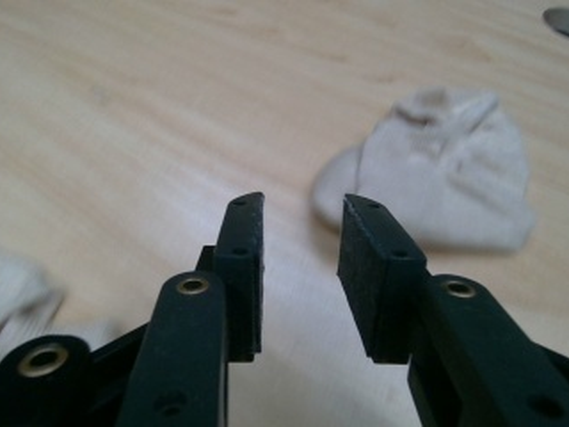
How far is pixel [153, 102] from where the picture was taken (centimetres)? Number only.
20.8
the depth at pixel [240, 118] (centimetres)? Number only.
20.6
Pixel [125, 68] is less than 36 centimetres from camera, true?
Yes
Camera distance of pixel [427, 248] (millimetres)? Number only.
170
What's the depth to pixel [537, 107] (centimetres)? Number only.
23.5
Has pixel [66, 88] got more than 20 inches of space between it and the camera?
No
